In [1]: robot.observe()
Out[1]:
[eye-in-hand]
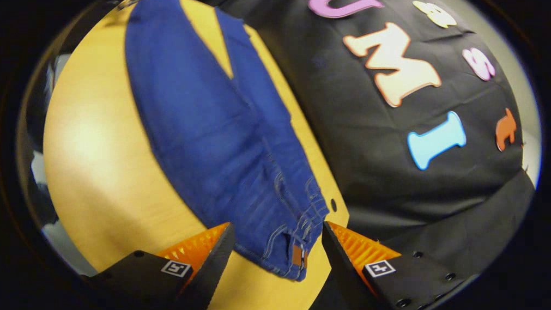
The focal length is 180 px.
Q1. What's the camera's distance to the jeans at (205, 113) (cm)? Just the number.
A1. 24.9

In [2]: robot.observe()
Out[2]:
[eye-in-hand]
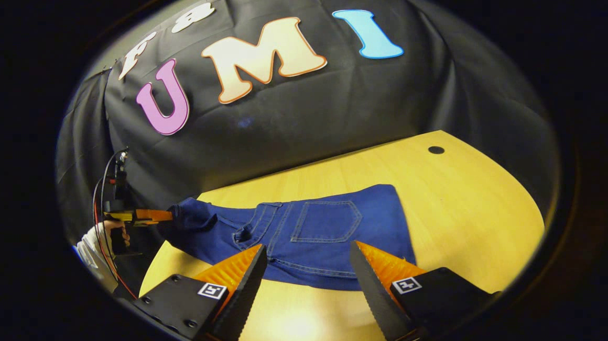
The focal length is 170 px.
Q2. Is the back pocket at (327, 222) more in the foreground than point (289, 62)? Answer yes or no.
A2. Yes.

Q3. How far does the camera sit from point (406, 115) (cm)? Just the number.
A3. 53.5

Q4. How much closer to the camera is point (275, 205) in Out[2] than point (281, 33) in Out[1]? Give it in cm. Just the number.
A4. 32.0

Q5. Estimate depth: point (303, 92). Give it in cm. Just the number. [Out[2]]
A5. 48.1

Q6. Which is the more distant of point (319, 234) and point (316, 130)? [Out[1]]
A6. point (316, 130)

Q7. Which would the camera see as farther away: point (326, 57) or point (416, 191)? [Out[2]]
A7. point (326, 57)

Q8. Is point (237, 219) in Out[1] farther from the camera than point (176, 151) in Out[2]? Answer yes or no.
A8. No.

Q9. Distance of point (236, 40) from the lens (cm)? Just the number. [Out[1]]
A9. 43.5

